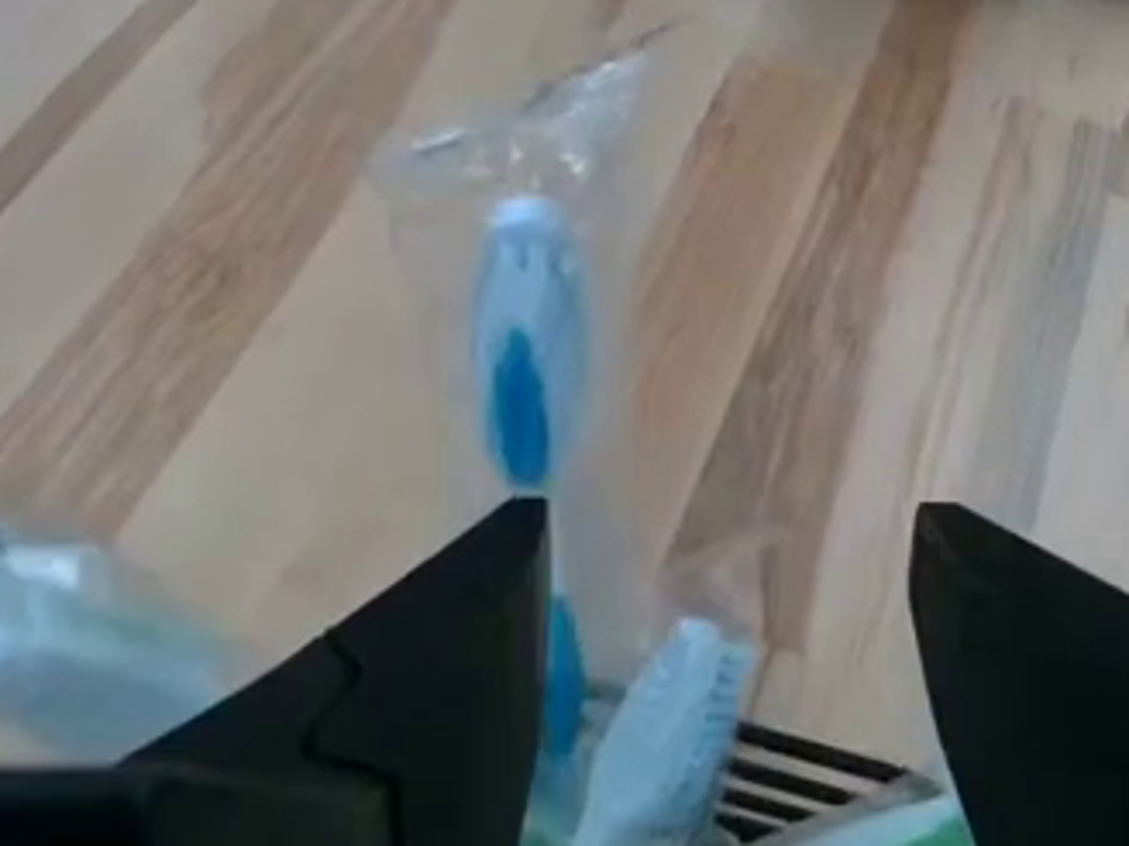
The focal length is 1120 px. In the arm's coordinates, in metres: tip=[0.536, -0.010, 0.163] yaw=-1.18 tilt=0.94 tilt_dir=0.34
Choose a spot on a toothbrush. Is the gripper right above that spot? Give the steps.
Toothbrush: at (669, 741)
Going straight down, the gripper lands at: (673, 700)
Error right in the picture ≈ 0.000 m
Error up in the picture ≈ -0.005 m
Picture right, in the arm's axes = (cos(yaw), sin(yaw)) = (cos(-1.18), sin(-1.18)) = (0.381, -0.925)
Picture up, in the arm's axes = (-sin(yaw), cos(yaw)) = (0.925, 0.381)
Move = error right × picture right + error up × picture up = 0.000 × (0.381, -0.925) + (-0.005) × (0.925, 0.381) = (-0.005, -0.002) m
Goal = tip + move = (0.536, -0.010) + (-0.005, -0.002) = (0.531, -0.012) m
Length of the move = √((-0.005)² + (-0.002)²) = 0.005 m
Lined up (within 0.02 m)? 0.005 < 0.02, so yes
